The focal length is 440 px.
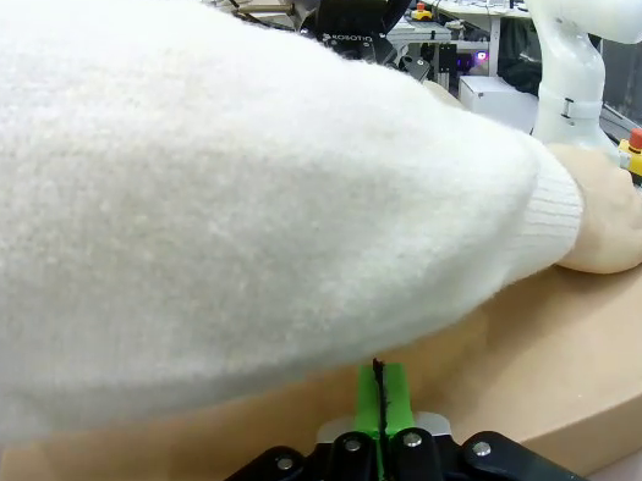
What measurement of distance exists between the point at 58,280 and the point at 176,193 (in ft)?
0.086

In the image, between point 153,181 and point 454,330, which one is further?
point 454,330

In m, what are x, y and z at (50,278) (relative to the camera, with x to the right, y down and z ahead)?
(-0.047, 0.006, 0.067)

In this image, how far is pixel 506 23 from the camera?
1.959 meters

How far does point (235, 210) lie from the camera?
0.080m

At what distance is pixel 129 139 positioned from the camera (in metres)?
0.071

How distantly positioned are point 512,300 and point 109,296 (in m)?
0.180

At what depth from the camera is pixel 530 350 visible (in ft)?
0.567

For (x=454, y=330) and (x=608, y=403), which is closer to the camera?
(x=608, y=403)

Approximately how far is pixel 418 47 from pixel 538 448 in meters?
2.160

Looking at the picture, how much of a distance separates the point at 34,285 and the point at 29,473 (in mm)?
134

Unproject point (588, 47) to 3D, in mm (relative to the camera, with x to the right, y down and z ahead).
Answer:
(425, -319, 575)

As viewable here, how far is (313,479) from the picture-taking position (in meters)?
0.090

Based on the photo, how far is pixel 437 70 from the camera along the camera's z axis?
6.590ft

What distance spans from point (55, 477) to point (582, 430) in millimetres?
218

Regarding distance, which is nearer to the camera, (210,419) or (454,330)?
(210,419)

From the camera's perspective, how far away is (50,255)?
0.066 m

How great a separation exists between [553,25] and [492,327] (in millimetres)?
617

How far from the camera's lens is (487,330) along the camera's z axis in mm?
185

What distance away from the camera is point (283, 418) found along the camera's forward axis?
0.521 ft

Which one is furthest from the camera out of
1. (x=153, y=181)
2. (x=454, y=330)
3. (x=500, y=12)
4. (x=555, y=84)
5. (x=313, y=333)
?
(x=500, y=12)

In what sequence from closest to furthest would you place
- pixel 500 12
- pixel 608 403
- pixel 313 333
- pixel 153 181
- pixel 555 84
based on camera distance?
1. pixel 153 181
2. pixel 313 333
3. pixel 608 403
4. pixel 555 84
5. pixel 500 12

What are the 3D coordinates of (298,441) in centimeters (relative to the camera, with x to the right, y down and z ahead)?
(-0.9, 7.3, 15.0)
